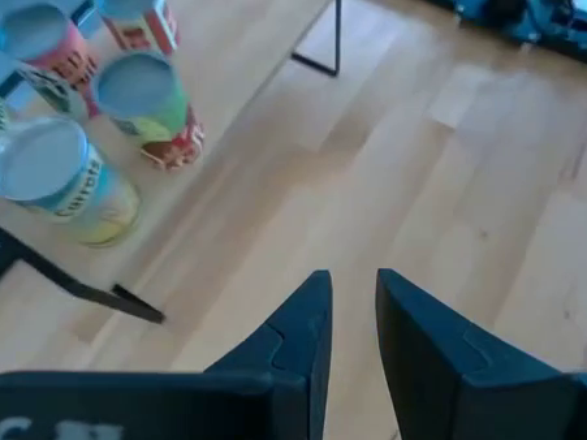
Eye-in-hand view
Prompt: Left/right offset of the silver-topped can near 48,171 with respect to the end effector?
Response: 18.7 cm to the left

Prompt: How far ahead of the fingertips, along the approach axis, is the silver-topped can near 48,171?
Response: 17.6 cm

